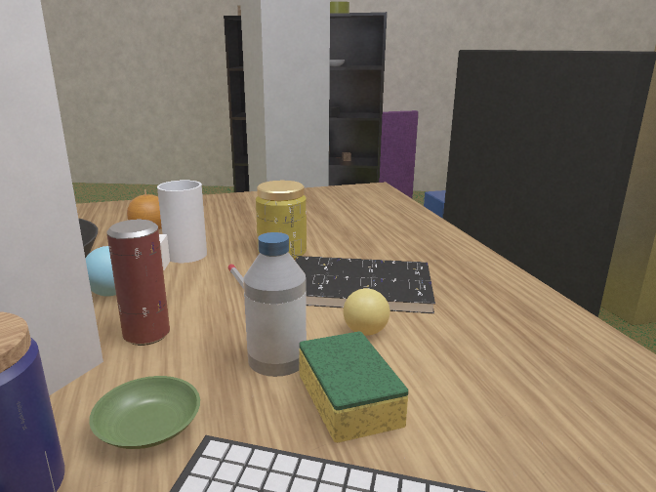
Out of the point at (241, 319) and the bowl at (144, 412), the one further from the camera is the point at (241, 319).
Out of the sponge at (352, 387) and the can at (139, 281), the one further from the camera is the can.
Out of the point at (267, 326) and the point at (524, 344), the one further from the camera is the point at (524, 344).
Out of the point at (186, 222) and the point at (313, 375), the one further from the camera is the point at (186, 222).
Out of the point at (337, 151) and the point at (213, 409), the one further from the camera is the point at (337, 151).
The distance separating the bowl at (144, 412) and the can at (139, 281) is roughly 14.2 centimetres.
